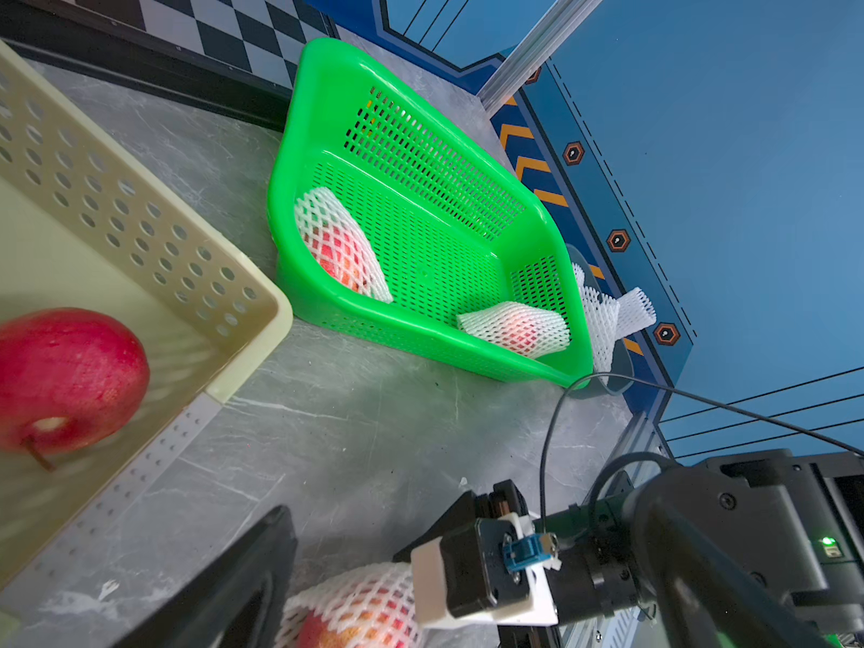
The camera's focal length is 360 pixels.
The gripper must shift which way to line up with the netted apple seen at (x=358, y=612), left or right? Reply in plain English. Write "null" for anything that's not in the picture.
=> Hmm, left.
